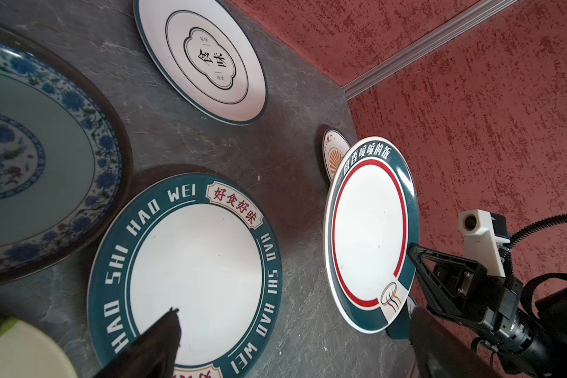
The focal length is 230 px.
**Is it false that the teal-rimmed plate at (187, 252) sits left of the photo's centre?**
no

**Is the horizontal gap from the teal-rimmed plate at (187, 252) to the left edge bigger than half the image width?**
no

